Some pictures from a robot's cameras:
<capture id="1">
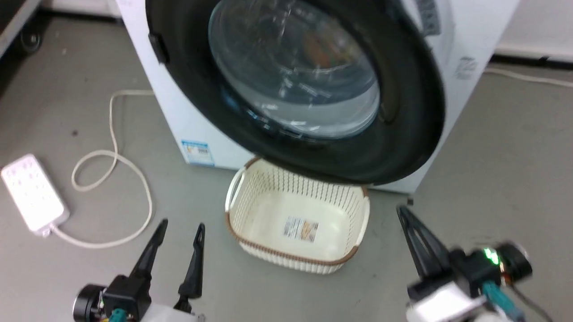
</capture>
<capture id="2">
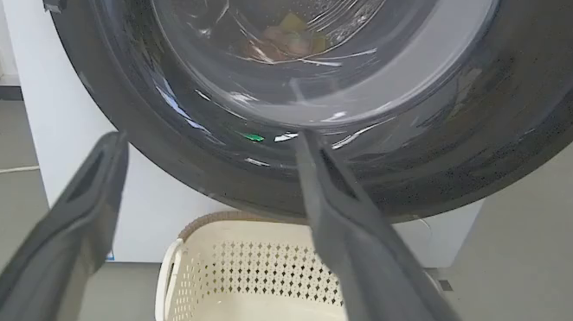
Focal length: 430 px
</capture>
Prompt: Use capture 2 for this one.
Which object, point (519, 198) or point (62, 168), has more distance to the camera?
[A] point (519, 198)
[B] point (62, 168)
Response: [A]

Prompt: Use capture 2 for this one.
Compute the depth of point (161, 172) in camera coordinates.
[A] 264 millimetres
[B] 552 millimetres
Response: [B]

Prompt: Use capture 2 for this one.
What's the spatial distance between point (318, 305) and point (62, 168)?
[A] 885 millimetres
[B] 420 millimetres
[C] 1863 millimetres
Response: [B]

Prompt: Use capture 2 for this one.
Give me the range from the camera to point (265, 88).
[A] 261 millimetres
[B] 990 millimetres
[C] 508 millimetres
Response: [C]

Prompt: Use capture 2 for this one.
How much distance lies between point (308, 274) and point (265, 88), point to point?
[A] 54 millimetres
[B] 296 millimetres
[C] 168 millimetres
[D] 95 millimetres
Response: [B]

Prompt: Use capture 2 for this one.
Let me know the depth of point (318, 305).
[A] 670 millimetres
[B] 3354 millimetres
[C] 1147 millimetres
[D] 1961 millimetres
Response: [A]

